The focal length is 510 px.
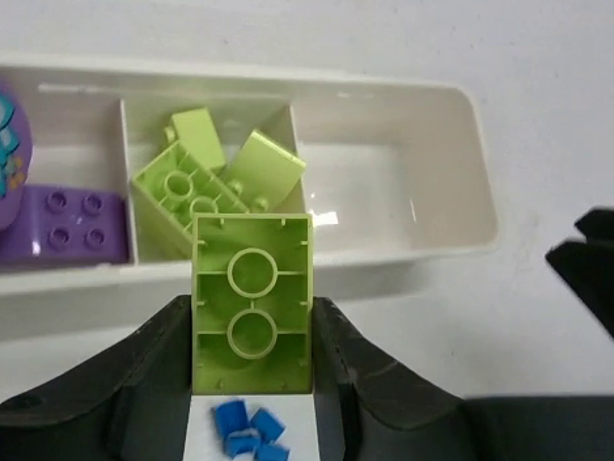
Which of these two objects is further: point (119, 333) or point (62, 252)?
point (119, 333)

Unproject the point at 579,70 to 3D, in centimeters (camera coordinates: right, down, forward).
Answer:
(22.7, -13.4, 44.2)

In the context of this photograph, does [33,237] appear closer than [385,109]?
Yes

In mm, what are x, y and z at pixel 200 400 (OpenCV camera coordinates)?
(-55, 87, 258)

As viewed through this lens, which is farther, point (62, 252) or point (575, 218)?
point (575, 218)

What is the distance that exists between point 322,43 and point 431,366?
0.716 feet

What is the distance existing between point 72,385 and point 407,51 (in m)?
0.345

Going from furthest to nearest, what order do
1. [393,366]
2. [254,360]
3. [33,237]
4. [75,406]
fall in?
[33,237]
[254,360]
[393,366]
[75,406]

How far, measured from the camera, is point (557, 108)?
0.419 metres

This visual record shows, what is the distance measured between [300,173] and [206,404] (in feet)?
0.418

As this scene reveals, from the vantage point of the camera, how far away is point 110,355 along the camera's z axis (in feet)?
0.315

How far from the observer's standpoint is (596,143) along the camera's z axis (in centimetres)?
42.8

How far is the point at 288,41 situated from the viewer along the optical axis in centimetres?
33.2

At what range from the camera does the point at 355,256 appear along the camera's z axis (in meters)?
0.240

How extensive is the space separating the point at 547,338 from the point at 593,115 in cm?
19.8

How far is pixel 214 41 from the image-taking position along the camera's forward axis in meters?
0.311

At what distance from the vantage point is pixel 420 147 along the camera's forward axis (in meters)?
0.334

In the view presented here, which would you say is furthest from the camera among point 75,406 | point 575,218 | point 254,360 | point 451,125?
point 575,218

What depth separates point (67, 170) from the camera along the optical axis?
0.837 feet

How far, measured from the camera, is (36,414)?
0.206ft

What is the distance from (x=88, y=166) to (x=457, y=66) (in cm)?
27.1

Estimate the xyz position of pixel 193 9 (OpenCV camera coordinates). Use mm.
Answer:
(-69, -133, 310)

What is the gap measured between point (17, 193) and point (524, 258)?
0.319m
